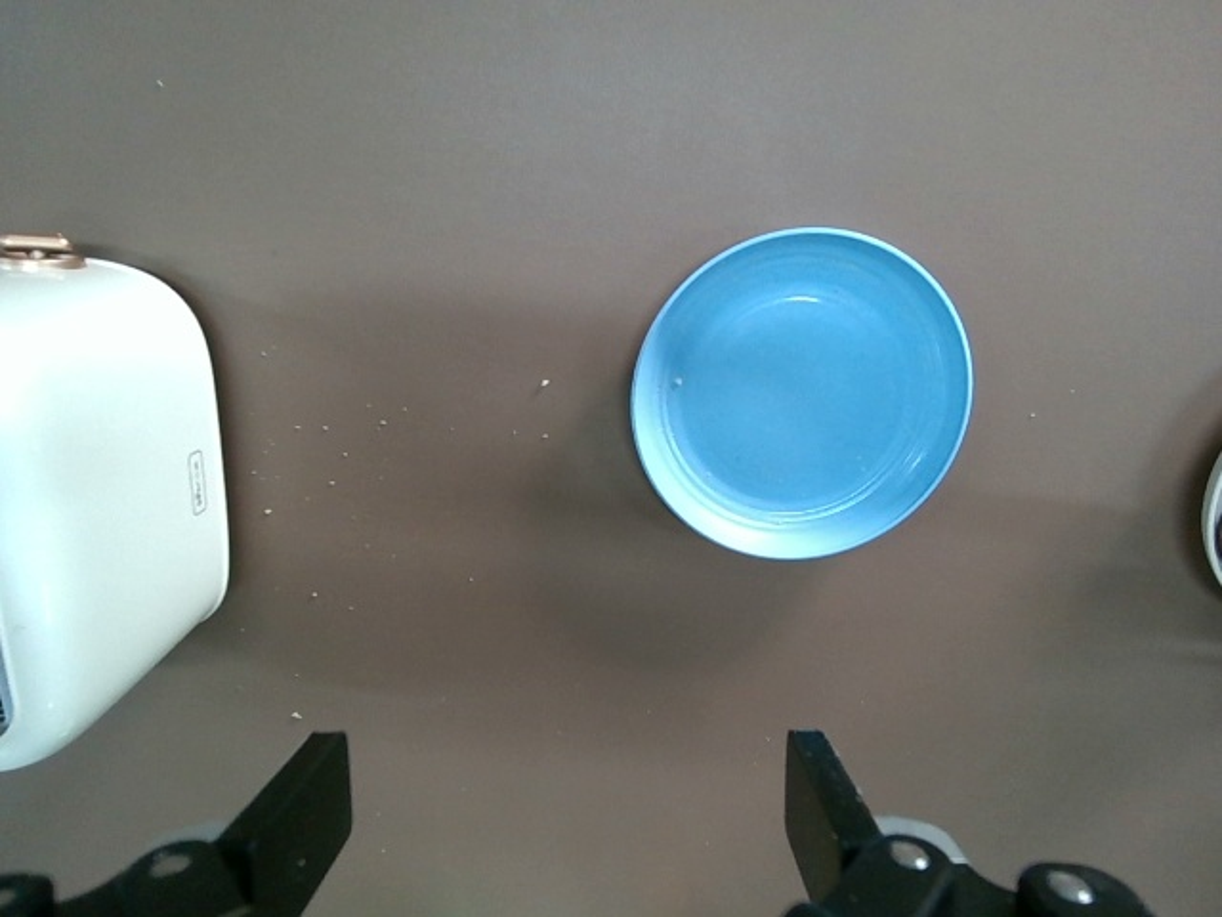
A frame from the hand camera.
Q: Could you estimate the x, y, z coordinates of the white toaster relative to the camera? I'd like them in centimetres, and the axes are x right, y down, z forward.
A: (-23.8, 0.5, 34.5)
